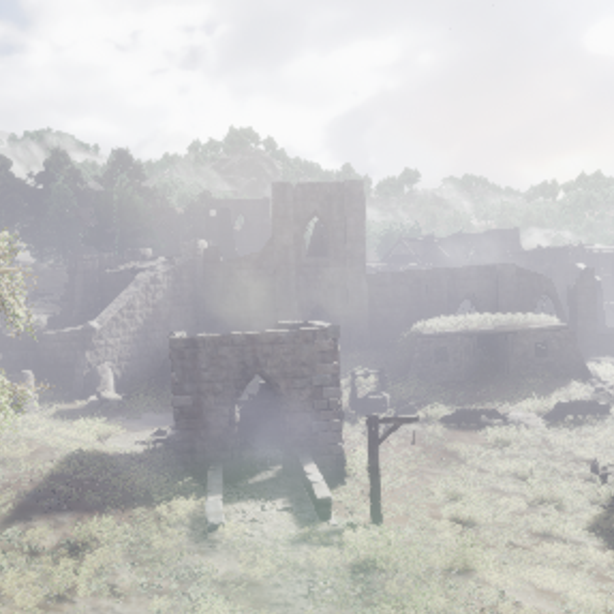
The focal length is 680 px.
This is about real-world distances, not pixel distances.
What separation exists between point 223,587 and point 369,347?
99.8 feet

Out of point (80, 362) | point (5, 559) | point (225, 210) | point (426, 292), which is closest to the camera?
point (5, 559)

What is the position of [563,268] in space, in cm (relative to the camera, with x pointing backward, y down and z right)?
(-5958, -287, 2131)

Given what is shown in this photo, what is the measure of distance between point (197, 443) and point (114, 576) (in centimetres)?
805

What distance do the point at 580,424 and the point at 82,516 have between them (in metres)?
23.1

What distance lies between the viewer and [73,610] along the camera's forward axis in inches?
579

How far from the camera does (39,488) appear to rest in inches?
799

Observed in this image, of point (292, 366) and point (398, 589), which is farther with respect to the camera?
point (292, 366)

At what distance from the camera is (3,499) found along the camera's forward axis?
19868 mm

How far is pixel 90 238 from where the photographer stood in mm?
53584

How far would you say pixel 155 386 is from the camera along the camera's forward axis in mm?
38415

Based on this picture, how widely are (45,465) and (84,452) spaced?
5.40 feet

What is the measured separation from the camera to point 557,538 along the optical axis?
2084cm

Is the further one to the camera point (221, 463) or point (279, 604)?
point (221, 463)

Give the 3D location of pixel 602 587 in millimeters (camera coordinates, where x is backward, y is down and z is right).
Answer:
(-17540, 7247, 7481)

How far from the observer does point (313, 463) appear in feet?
75.9

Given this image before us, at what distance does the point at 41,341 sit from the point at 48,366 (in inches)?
59.3

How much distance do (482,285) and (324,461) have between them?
84.1ft

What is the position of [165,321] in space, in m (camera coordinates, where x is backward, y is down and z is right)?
(-41.28, 1.10, -8.73)

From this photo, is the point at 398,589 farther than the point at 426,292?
No

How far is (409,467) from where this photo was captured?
26782 mm

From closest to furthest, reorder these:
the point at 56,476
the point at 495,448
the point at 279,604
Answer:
the point at 279,604 → the point at 56,476 → the point at 495,448

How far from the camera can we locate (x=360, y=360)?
138ft
